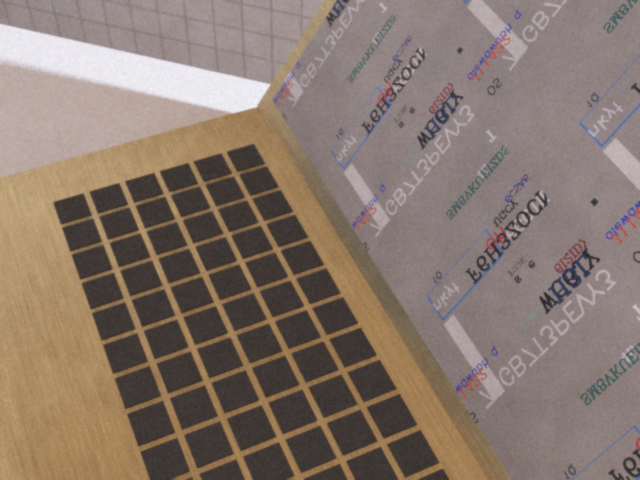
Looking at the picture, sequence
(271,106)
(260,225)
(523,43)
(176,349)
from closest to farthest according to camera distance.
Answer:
(523,43), (176,349), (260,225), (271,106)

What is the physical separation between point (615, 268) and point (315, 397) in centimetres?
13.6

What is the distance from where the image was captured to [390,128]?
41.5 centimetres

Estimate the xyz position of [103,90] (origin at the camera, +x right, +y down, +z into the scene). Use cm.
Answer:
(-13.1, -9.0, 52.0)

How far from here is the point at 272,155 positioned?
1.543ft

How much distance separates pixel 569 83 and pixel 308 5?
0.50m

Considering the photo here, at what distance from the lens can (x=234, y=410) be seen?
369mm

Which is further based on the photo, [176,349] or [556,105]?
[176,349]

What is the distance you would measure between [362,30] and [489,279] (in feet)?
0.50

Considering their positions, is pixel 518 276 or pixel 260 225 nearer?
pixel 518 276

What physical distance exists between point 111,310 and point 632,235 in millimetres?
230

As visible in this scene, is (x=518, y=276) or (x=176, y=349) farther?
(x=176, y=349)

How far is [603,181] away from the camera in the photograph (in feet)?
1.08

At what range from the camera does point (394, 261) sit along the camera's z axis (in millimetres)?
403

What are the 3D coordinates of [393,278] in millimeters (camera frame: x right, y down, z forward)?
(34, 18, 403)

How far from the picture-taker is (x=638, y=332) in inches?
12.26

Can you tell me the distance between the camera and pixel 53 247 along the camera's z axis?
0.42 m

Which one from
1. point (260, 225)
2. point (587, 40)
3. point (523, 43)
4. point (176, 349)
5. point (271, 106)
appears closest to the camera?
point (587, 40)

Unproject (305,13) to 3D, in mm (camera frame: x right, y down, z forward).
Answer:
(-14, -214, 815)

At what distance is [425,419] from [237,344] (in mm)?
90

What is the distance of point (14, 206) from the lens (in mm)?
441

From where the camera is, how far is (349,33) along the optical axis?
0.45 m

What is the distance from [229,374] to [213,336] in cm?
2.1
